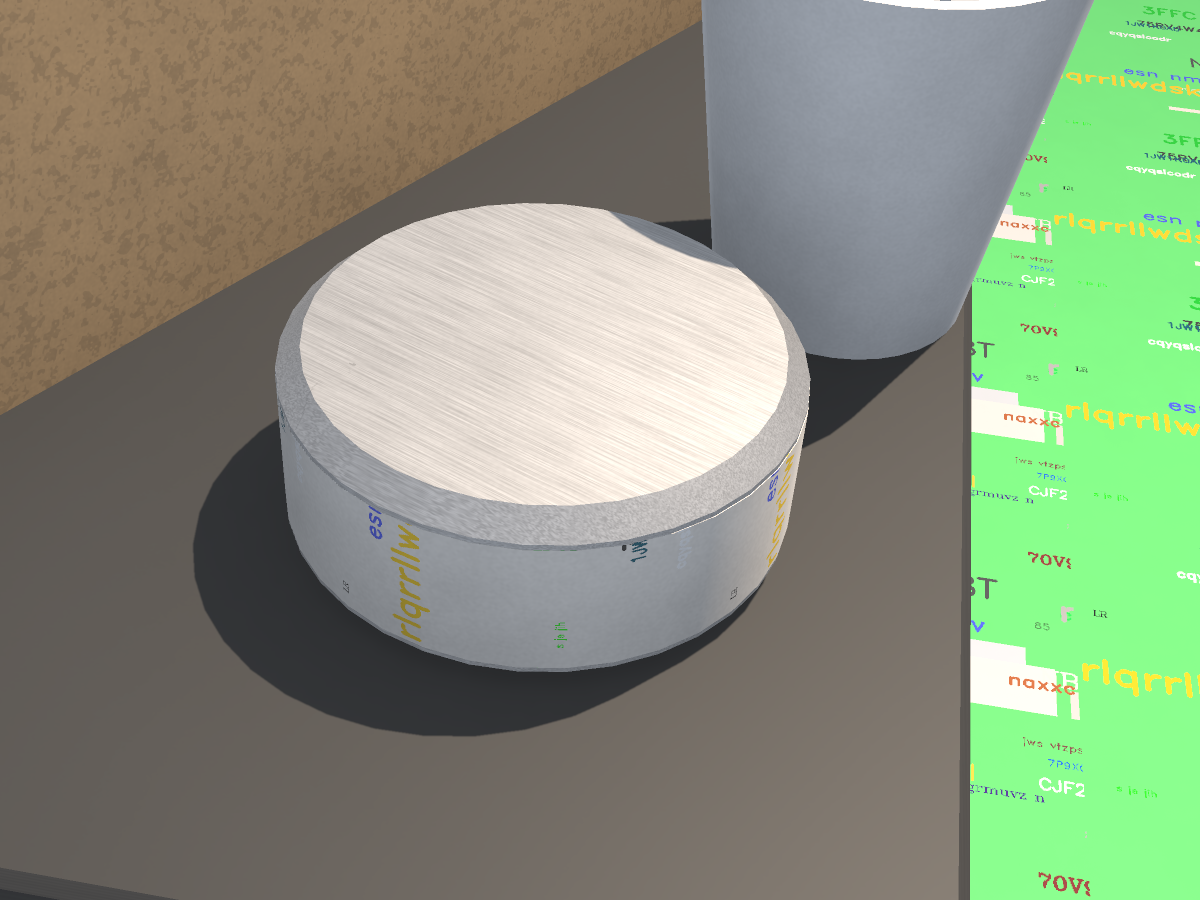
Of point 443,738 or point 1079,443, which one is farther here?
point 1079,443

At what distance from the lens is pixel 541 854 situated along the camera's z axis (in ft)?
0.785

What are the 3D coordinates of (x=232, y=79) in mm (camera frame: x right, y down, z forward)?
(-66, -67, 309)

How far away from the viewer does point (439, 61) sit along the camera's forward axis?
353 mm

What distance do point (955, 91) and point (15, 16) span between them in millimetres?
150

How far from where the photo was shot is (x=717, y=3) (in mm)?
292

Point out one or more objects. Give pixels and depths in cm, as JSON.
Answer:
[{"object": "can", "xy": [540, 435], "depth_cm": 25.3}]

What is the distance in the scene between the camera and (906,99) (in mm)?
281

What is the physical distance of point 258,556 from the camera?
0.917 feet

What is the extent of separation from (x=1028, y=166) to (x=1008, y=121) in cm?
156.8

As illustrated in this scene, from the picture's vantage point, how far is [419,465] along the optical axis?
0.246m

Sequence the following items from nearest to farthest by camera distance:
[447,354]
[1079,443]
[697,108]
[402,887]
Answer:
[402,887] → [447,354] → [697,108] → [1079,443]

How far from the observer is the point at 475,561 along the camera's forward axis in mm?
244

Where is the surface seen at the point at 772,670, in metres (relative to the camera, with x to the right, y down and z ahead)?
(0.027, 0.035, 0.267)

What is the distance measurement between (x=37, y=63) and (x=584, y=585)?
122 mm

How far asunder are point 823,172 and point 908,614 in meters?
0.078

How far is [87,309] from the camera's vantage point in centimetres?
30.7

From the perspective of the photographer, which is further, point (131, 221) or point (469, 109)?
point (469, 109)
